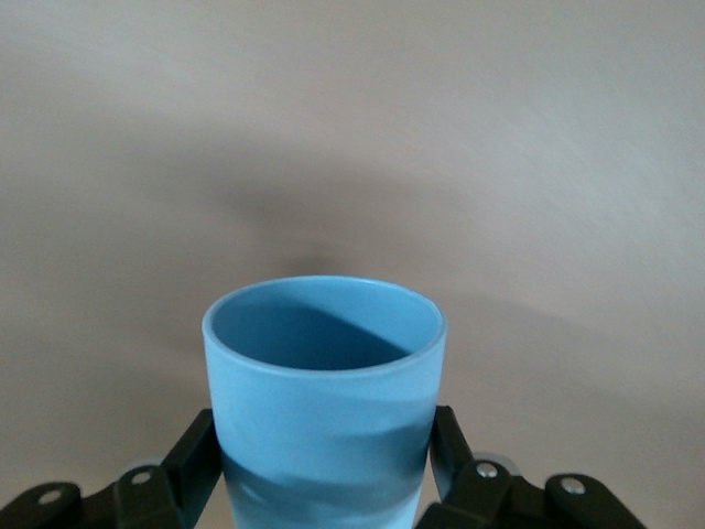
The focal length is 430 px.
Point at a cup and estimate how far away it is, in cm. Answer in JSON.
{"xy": [354, 424], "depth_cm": 11.3}
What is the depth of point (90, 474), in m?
0.326
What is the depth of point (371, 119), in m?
0.239
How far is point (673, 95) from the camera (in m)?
0.212
